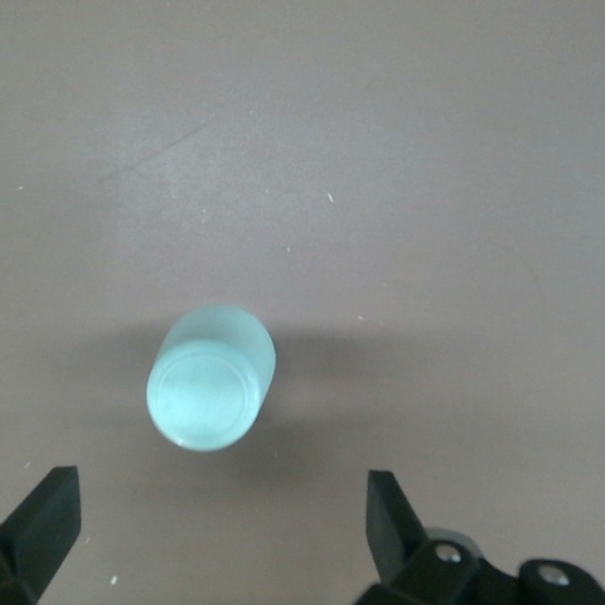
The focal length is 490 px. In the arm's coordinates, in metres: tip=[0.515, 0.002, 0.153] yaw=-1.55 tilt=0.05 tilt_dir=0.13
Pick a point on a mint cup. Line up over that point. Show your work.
Mint cup: pixel (216, 358)
Spot straight below the gripper: (237, 416)
Offset right in the picture ≈ -0.009 m
Offset up in the picture ≈ 0.029 m
Picture right, in the arm's axes = (cos(yaw), sin(yaw)) = (cos(-1.55), sin(-1.55)) = (0.021, -1.000)
Picture up, in the arm's axes = (-sin(yaw), cos(yaw)) = (1.000, 0.021)
Move = offset right × picture right + offset up × picture up = -0.009 × (0.021, -1.000) + 0.029 × (1.000, 0.021) = (0.029, 0.010) m
New position = tip + move = (0.515, 0.002) + (0.029, 0.010) = (0.544, 0.012) m
Length of the move = √(0.029² + 0.010²) = 0.031 m
Already lined up (within 0.02 m)? 0.031 ≥ 0.02, so no
